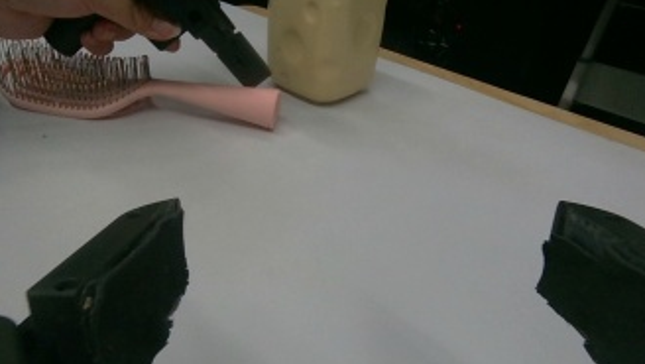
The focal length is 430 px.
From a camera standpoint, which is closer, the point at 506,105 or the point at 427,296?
the point at 427,296

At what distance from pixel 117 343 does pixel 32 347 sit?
0.037 ft

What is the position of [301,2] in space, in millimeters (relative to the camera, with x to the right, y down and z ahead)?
(-16, -143, 346)

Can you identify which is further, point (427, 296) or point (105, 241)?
point (427, 296)

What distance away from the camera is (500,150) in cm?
34.9

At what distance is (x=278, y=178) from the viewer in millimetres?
284

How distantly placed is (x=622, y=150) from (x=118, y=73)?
1.415ft

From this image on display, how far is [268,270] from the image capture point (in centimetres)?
21.4

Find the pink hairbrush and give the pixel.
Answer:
[140,93]

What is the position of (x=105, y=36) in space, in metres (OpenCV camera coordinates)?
(-0.149, -0.100, 0.294)

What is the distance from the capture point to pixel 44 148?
285 mm

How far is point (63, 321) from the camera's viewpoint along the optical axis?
0.195ft

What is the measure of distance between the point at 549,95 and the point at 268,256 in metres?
1.712

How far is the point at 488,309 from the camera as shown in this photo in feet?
0.681

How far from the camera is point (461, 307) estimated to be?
0.207 metres

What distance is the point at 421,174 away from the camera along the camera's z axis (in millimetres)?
308

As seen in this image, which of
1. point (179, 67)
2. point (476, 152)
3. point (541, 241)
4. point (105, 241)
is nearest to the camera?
point (105, 241)

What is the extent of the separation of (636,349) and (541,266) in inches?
7.29
